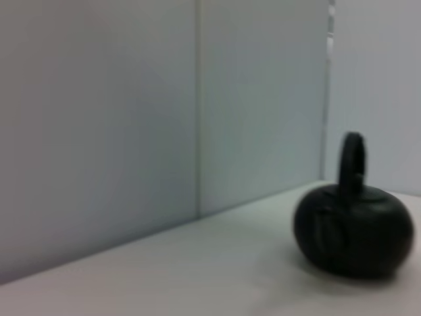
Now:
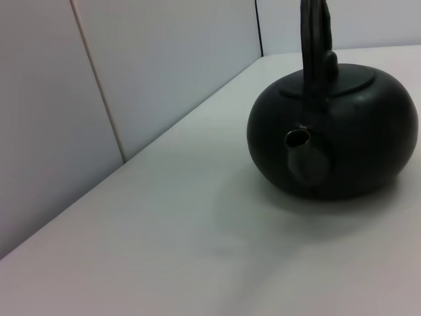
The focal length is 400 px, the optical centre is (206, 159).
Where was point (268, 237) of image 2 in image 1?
[293, 284]
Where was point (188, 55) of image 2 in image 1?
[264, 159]
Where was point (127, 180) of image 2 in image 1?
[198, 230]
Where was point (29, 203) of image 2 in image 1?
[133, 221]
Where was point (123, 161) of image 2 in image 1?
[197, 218]
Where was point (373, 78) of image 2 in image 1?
[387, 198]
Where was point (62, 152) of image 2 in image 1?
[163, 196]
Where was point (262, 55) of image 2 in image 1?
[319, 179]
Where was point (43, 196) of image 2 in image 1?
[142, 221]
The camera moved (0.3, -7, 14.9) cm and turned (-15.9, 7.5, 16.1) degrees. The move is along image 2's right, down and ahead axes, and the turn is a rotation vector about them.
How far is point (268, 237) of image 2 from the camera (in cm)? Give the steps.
Same point in image 1: (293, 284)
Lens distortion: small
Without the rotation = (293, 284) rotated by (15.9, -7.5, -16.1) degrees = (252, 149)
Disparity in y = 149 - 237 = -88 px
Pixels from centre = 149 - 159 = -10 px
Depth = (focal length * move down - pixels from centre * move ahead) / disparity = (400 * (-7) - (-10) * 14.9) / (-88) = (-2800 - (-149)) / (-88) = -2651 / (-88) = 30.1 cm
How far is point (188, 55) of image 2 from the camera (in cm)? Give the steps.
Same point in image 1: (264, 159)
Lens distortion: small
Without the rotation = (264, 159) rotated by (15.9, -7.5, -16.1) degrees = (195, 37)
Disparity in y = 37 - 55 = -18 px
Pixels from centre = 37 - 159 = -122 px
Depth = (focal length * move down - pixels from centre * move ahead) / disparity = (400 * (-7) - (-122) * 14.9) / (-18) = (-2800 - (-1817.8)) / (-18) = -982.2 / (-18) = 54.6 cm
